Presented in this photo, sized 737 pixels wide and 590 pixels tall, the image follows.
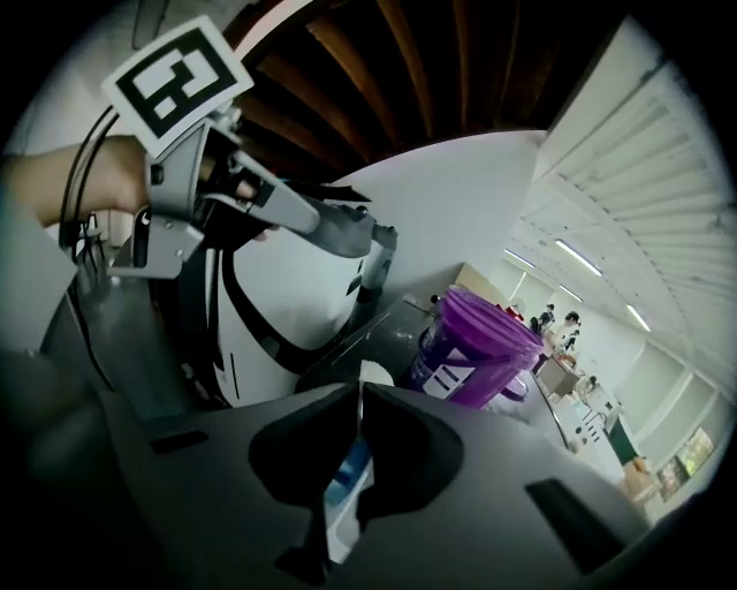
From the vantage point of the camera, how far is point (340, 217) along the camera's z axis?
0.401 metres

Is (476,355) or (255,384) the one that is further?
(255,384)

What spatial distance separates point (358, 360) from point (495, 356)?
0.653 feet

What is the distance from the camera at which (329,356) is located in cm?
26.3

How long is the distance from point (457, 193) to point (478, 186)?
0.597ft

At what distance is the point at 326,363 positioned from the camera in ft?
0.809

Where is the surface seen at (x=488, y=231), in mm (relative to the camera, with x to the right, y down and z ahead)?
(1002, -551, 1180)

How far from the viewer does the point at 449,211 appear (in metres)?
1.247

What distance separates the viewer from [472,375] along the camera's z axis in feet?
0.575

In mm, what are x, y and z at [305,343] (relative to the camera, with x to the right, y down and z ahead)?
(-167, 126, 466)

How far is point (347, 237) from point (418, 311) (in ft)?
1.157

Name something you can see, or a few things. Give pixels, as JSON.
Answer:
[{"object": "thin white-and-blue scoop", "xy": [349, 467]}]

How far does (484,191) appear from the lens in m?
1.094

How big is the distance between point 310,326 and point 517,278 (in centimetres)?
631.9

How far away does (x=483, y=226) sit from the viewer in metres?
1.187

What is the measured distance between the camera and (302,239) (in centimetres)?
34.5

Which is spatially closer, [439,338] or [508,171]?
[439,338]
